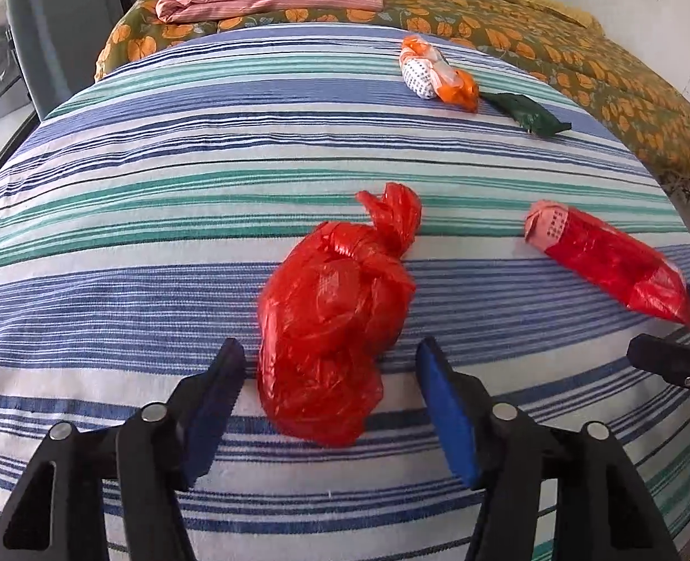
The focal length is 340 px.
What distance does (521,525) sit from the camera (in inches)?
1.73

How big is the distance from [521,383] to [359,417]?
0.238ft

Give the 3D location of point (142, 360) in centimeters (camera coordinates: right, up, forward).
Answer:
(-8.0, -3.3, 11.7)

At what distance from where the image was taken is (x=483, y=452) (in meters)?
0.07

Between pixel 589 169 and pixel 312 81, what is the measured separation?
0.25 m

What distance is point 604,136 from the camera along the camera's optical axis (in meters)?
0.28

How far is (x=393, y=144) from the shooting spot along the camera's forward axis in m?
0.21

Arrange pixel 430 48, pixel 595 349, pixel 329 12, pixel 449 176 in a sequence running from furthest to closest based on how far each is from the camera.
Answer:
1. pixel 329 12
2. pixel 430 48
3. pixel 449 176
4. pixel 595 349

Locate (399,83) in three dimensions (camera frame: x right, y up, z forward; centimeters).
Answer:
(5.1, 17.5, 26.7)

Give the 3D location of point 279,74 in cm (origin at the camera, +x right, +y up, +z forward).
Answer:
(-5.7, 18.4, 26.2)

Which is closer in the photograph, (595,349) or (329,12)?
(595,349)

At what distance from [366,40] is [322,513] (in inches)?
17.27

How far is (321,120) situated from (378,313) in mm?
165

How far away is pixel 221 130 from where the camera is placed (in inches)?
8.04

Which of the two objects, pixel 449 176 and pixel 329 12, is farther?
pixel 329 12

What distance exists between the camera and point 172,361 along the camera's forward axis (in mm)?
119

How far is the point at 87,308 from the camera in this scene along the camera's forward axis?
4.92 inches

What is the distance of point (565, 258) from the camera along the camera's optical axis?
6.08 inches

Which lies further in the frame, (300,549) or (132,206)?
(132,206)

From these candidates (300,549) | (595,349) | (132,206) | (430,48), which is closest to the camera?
(300,549)

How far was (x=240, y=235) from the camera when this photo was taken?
0.16m

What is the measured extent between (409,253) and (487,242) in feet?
0.15

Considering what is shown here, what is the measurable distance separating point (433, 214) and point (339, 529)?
151 millimetres
